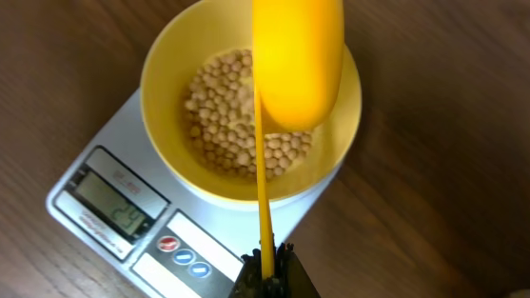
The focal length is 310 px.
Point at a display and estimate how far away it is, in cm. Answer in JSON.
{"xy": [95, 190], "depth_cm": 21.7}
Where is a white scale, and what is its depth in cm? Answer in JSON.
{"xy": [173, 236], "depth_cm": 21.7}
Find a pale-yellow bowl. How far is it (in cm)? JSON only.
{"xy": [206, 31], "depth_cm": 18.5}
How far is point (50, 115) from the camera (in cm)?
23.9
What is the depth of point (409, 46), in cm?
26.8
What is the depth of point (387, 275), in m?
0.244
